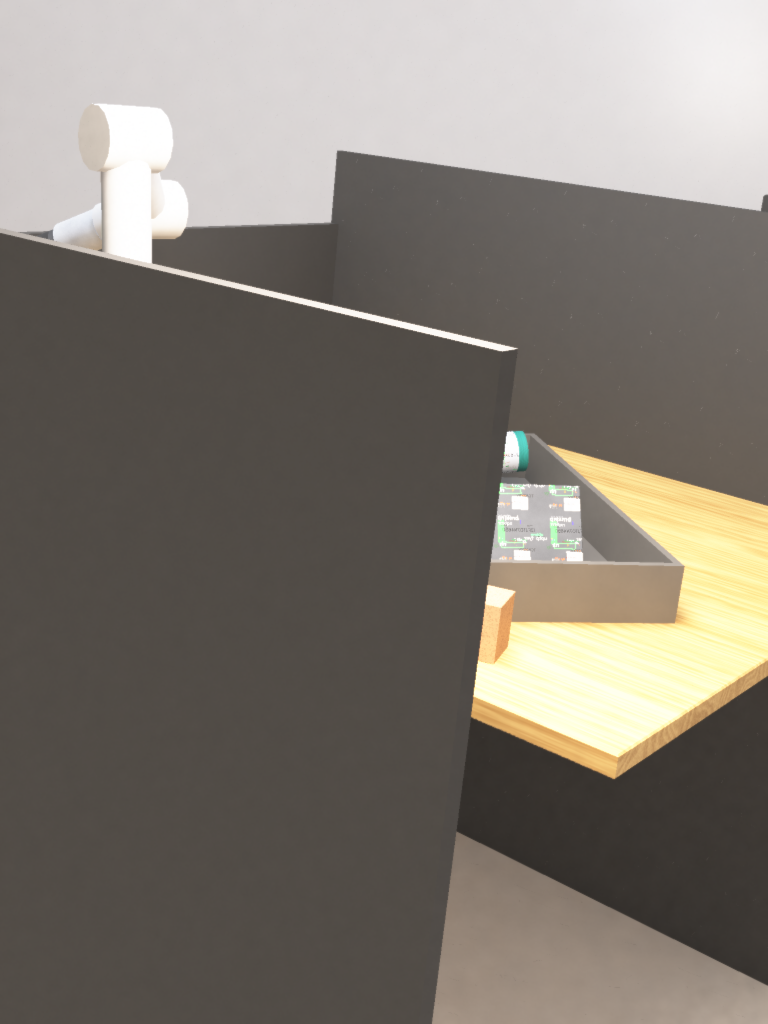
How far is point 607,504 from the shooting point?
184.0 centimetres

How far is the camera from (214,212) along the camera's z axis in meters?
5.32

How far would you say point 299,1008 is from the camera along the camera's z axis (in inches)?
47.04

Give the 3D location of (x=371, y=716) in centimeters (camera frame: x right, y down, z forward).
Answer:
(-1.0, 16.3, 107.5)

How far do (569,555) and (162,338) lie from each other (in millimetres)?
733

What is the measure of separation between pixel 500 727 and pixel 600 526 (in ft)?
1.78

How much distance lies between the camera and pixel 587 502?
1.91 metres

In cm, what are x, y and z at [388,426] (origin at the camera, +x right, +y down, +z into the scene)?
(0.3, -6.4, 100.9)

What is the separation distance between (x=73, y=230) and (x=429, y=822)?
3.892 ft

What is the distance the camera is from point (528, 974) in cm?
231.8

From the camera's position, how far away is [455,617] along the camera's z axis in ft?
3.29

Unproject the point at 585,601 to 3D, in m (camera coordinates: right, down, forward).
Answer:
(0.241, 0.107, 1.611)

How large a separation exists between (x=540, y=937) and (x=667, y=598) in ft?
3.39

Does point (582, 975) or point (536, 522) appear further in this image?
point (582, 975)

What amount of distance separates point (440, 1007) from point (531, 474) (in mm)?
888

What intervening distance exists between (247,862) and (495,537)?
62.2cm

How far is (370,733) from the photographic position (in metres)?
1.08

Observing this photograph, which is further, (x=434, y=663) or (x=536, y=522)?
(x=536, y=522)

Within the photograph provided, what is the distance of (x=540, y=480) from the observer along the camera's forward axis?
2.11m

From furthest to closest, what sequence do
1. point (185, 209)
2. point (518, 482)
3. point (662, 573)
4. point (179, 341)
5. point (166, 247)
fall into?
point (166, 247) → point (518, 482) → point (185, 209) → point (662, 573) → point (179, 341)

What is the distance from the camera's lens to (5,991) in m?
1.50

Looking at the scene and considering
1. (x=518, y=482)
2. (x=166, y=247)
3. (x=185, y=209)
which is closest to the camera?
(x=185, y=209)

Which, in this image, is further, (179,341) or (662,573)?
(662,573)
